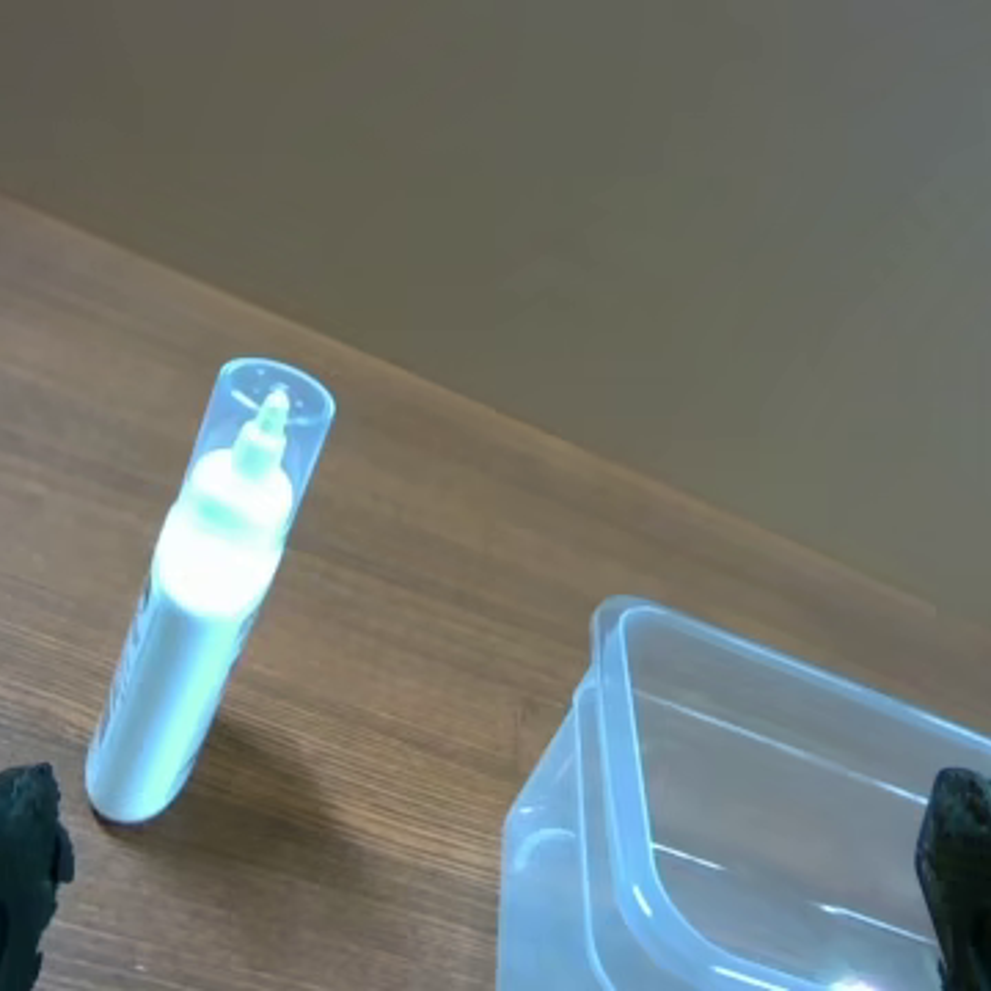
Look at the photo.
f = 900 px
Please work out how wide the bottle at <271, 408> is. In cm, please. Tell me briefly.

To fit around the bottle at <271, 408>, the fingers should spread 2.6 centimetres.

